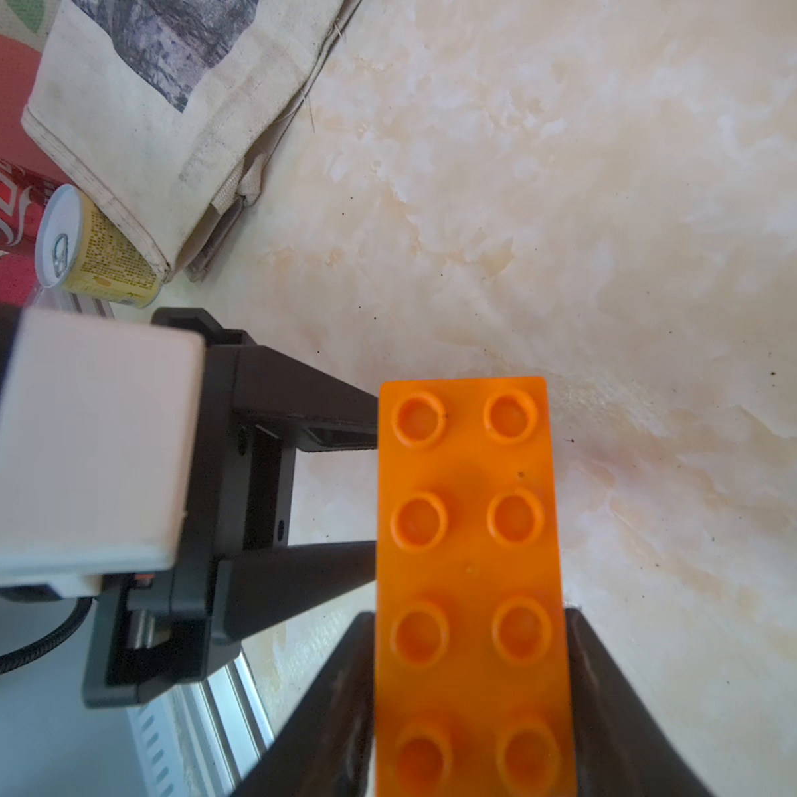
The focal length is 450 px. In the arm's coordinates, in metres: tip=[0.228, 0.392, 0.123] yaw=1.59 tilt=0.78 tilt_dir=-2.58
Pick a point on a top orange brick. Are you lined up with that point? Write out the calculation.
Top orange brick: pixel (470, 552)
Spot straight below the gripper: (464, 638)
Error right in the image ≈ 0.010 m
Error up in the image ≈ 0.020 m
Image right, in the arm's axes = (cos(yaw), sin(yaw)) = (cos(1.59), sin(1.59)) = (-0.019, 1.000)
Image up, in the arm's axes = (-sin(yaw), cos(yaw)) = (-1.000, -0.019)
Move = error right × image right + error up × image up = 0.010 × (-0.019, 1.000) + 0.020 × (-1.000, -0.019) = (-0.020, 0.010) m
Goal = tip + move = (0.228, 0.392) + (-0.020, 0.010) = (0.208, 0.402) m
Distance to move = √((-0.020)² + 0.010²) = 0.022 m
Lined up (within 0.02 m)? 0.022 ≥ 0.02, so no
